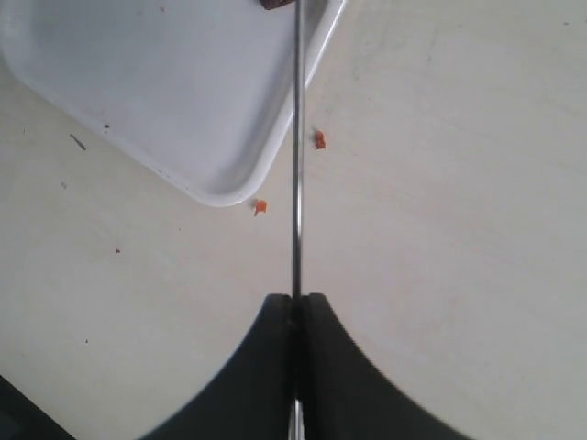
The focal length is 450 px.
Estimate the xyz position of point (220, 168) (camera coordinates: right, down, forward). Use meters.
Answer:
(-0.037, -0.017, 0.235)

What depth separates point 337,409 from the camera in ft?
0.223

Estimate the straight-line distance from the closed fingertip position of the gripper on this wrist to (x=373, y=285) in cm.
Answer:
10.3

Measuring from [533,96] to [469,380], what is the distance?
0.126 metres

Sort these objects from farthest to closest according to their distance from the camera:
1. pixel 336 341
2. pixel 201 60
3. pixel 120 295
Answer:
pixel 120 295
pixel 201 60
pixel 336 341

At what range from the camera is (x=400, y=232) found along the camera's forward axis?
20.6 centimetres

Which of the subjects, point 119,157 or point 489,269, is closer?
point 489,269

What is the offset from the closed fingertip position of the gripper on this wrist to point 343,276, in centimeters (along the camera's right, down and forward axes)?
(2.4, 0.3, 10.1)

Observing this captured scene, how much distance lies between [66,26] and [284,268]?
0.183 m

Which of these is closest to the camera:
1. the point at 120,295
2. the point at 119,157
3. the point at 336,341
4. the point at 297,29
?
the point at 336,341

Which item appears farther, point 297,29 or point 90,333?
point 90,333

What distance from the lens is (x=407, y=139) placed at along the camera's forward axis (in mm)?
196

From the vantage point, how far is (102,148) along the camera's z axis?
26.8 centimetres

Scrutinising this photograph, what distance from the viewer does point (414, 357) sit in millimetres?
216

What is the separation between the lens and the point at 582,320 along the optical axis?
183 millimetres

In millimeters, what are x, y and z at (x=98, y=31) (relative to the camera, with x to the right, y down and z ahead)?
(-105, -93, 248)

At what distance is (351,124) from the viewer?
204mm

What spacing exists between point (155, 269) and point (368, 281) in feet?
0.424

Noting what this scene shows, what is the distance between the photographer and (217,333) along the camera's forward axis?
0.261 m

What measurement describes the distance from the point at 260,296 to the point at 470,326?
105 millimetres

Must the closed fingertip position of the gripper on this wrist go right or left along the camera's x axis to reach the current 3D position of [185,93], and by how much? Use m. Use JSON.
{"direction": "left", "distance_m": 0.056}

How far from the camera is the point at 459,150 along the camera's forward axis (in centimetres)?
18.8

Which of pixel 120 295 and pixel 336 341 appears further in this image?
pixel 120 295

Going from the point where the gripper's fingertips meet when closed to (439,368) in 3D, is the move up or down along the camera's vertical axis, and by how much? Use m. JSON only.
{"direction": "down", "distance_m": 0.044}

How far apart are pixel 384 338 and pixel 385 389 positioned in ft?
0.499

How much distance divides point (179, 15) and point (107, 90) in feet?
0.204

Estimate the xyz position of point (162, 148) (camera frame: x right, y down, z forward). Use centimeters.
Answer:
(-7.0, -2.9, 24.7)
